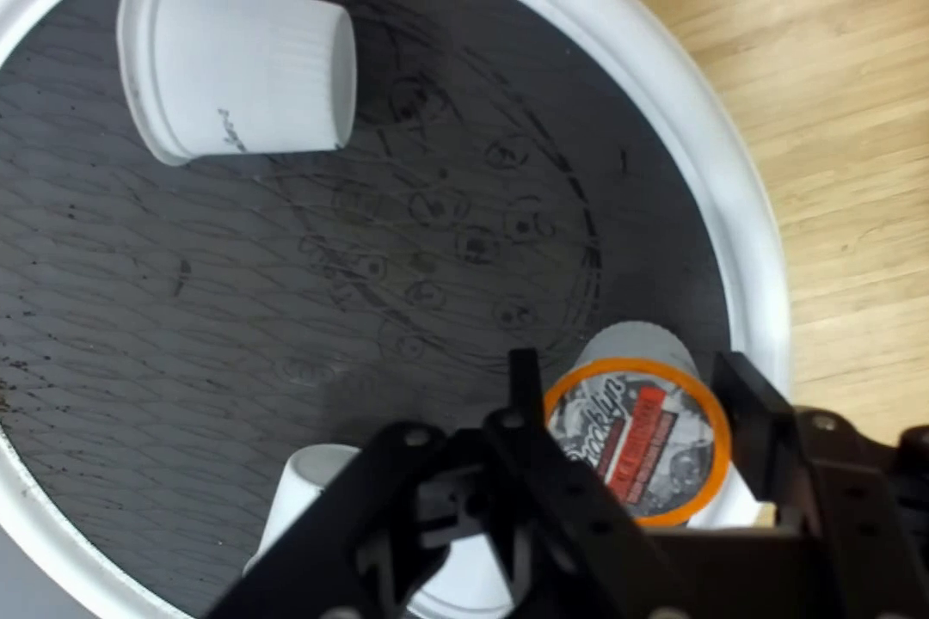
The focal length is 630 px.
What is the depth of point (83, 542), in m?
0.25
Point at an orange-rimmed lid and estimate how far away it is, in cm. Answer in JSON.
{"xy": [637, 419], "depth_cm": 15.7}
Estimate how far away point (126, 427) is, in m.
0.23
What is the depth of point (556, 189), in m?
0.18
